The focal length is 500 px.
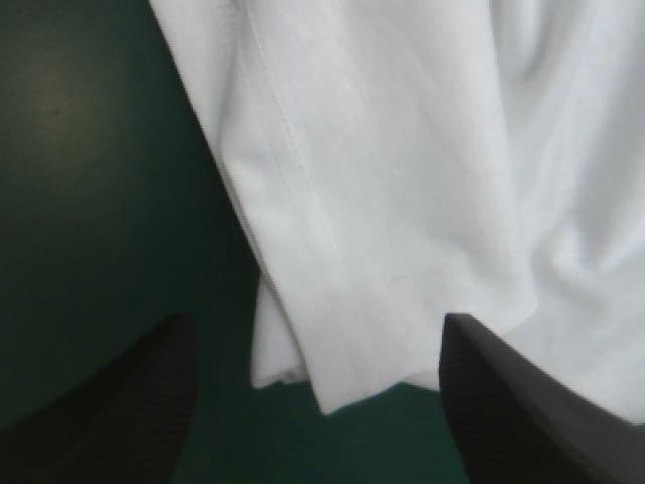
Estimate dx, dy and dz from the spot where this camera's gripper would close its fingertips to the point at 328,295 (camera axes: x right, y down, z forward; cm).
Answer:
(0.2, -0.4, 5.3)

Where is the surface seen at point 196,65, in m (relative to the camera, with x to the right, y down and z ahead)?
(-0.036, -0.045, 0.146)

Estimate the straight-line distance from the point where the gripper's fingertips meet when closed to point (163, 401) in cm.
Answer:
3.9

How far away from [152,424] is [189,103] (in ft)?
0.306

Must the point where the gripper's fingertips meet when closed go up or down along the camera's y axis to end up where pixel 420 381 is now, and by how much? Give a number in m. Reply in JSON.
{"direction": "down", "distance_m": 0.031}

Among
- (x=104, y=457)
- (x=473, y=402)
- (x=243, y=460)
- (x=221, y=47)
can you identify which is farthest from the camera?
(x=243, y=460)

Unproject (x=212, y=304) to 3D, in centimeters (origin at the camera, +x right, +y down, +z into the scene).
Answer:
(-3.7, 3.1, 17.6)

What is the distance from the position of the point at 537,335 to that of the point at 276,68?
0.136m

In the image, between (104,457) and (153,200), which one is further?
(153,200)

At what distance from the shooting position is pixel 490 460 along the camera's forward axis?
0.092 metres

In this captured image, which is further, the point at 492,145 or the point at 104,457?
the point at 492,145

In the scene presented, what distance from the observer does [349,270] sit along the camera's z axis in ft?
0.572

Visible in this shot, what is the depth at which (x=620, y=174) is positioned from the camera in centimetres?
16.9

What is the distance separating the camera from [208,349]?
18.2cm

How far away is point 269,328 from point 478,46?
0.375 feet

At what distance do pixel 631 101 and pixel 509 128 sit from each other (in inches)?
1.56

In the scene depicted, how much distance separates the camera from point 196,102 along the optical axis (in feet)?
0.489

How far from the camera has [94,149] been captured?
155 mm

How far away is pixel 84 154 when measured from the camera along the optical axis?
15.5cm

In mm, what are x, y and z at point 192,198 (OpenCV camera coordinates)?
(-41, -6, 162)

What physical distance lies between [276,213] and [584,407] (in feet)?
0.346

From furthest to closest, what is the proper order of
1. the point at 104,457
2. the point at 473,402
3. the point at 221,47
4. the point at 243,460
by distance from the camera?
the point at 243,460 > the point at 221,47 > the point at 473,402 > the point at 104,457

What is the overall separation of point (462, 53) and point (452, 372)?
0.309ft

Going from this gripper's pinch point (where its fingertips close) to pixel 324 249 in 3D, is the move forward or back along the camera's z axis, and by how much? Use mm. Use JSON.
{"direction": "forward", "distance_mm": 50}

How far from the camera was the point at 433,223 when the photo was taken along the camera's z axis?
6.74 inches

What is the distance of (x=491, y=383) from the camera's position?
0.091 metres

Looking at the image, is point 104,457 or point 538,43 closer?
point 104,457
